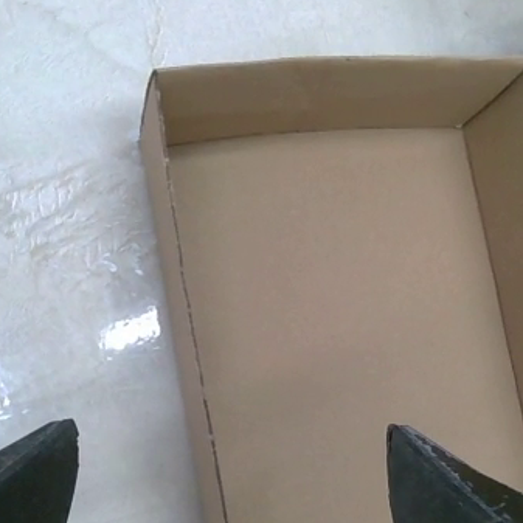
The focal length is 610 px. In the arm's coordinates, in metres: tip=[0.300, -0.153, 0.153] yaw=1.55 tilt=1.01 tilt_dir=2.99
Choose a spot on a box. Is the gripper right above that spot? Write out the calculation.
Box: pixel (385, 228)
Where the gripper would land: (178, 434)
Error right in the picture ≈ 0.107 m
Error up in the picture ≈ 0.108 m
Picture right, in the arm's axes = (cos(yaw), sin(yaw)) = (cos(1.55), sin(1.55)) = (0.021, 1.000)
Picture up, in the arm's axes = (-sin(yaw), cos(yaw)) = (-1.000, 0.021)
Move = error right × picture right + error up × picture up = 0.107 × (0.021, 1.000) + 0.108 × (-1.000, 0.021) = (-0.106, 0.109) m
New position = tip + move = (0.300, -0.153) + (-0.106, 0.109) = (0.194, -0.044) m
Length of the move = √((-0.106)² + 0.109²) = 0.152 m
Lined up (within 0.02 m)? 0.152 ≥ 0.02, so no
